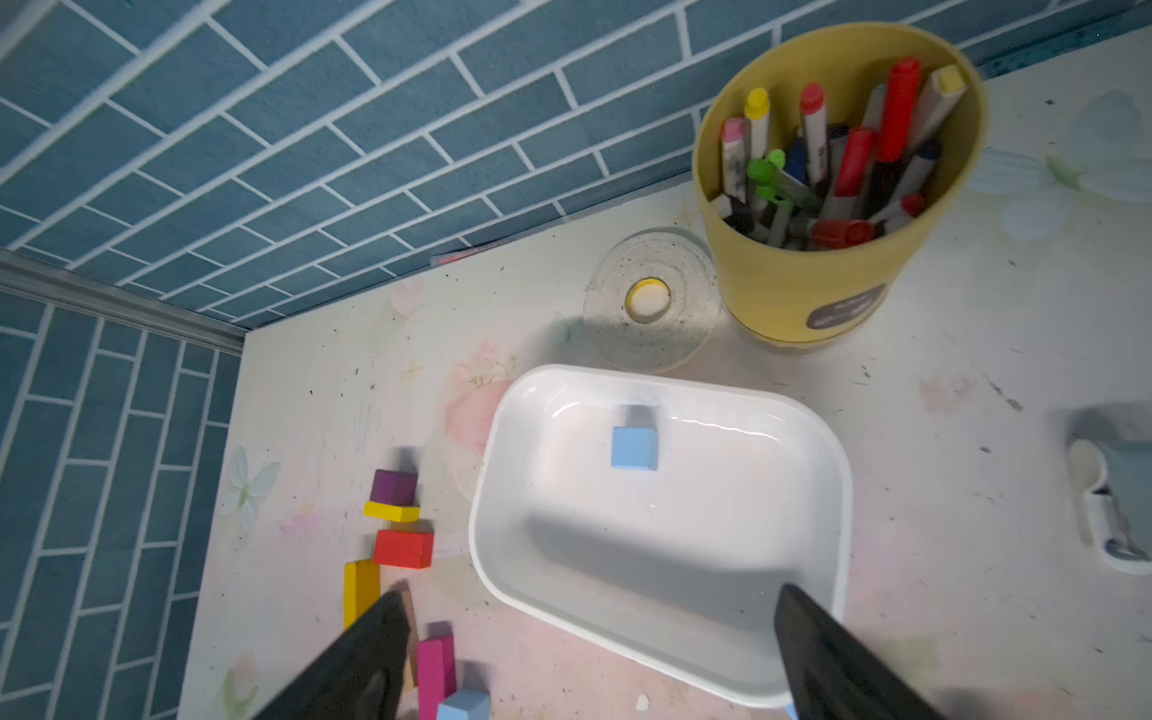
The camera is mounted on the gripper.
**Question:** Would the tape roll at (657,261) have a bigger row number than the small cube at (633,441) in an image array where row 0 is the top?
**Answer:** no

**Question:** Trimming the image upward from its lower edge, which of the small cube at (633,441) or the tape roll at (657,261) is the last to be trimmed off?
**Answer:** the tape roll

